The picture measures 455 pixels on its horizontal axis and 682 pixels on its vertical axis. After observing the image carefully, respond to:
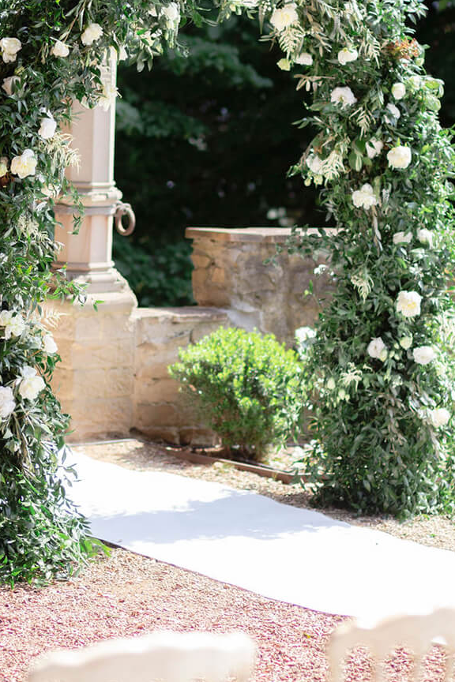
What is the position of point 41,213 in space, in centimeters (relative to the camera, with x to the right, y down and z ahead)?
(-76, -52, 599)

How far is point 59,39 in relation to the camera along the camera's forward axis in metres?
5.86

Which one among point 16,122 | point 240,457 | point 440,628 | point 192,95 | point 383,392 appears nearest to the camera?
point 440,628

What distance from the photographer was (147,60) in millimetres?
6591

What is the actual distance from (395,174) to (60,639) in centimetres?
299

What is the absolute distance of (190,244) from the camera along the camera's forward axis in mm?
15574

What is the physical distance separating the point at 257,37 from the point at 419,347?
903cm

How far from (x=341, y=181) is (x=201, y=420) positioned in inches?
89.0

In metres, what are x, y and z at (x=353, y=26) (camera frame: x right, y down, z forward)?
(0.58, -1.45, 6.76)

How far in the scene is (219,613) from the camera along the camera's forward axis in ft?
18.6

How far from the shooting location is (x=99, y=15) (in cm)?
589

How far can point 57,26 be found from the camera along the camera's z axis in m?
5.85

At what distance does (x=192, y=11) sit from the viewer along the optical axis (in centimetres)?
624

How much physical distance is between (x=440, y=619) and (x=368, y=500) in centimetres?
444

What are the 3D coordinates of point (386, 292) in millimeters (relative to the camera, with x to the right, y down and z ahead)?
(781, -240, 7296)

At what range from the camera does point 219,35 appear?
14660 mm

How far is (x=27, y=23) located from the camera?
592cm

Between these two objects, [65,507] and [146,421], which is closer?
[65,507]

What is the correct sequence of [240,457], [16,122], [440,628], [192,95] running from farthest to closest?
[192,95]
[240,457]
[16,122]
[440,628]

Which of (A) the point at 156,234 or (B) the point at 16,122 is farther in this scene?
(A) the point at 156,234

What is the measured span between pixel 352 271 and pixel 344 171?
1.62ft

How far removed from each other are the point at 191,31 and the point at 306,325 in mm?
6154

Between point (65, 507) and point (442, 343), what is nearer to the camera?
point (65, 507)
